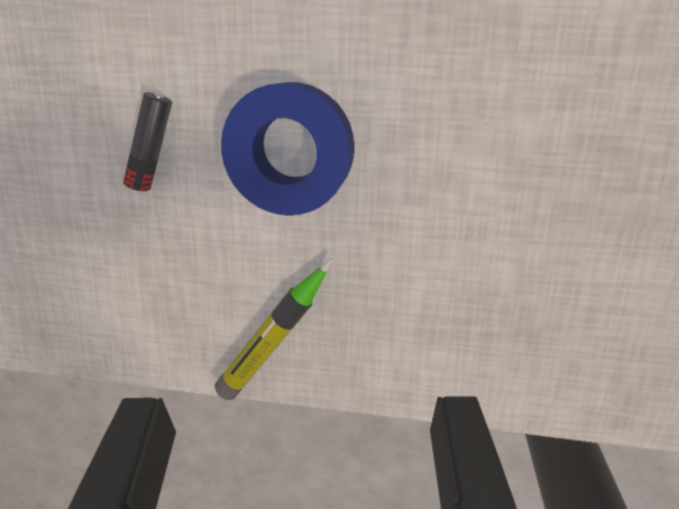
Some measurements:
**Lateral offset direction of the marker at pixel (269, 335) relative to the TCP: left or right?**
left

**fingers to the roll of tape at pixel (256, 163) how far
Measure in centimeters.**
about 14.6 cm

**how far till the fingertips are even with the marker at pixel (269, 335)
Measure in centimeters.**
about 10.8 cm

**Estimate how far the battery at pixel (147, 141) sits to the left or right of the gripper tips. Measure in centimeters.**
8.8 cm to the left

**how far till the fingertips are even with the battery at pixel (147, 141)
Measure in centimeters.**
about 15.7 cm

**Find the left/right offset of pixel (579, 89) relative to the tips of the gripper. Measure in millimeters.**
120 mm to the right

